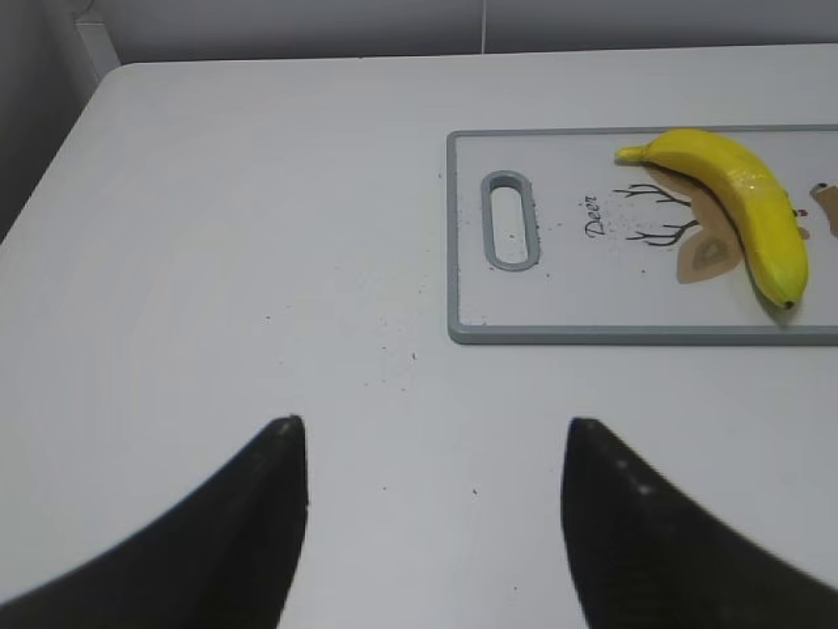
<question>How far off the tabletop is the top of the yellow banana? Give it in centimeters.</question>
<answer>3.8 cm</answer>
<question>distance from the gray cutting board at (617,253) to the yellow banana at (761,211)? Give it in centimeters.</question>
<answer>9.8 cm</answer>
